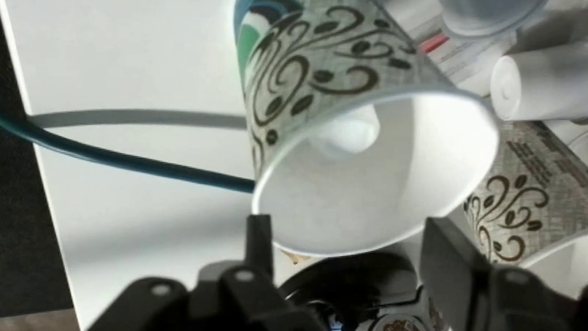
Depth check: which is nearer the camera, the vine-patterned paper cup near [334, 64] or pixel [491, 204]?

vine-patterned paper cup near [334, 64]

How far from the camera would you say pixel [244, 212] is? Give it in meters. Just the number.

0.379

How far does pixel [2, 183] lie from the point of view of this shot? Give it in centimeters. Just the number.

146.0

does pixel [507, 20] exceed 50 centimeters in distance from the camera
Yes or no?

No

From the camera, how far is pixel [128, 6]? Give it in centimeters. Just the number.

23.5

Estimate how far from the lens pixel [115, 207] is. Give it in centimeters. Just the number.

33.5

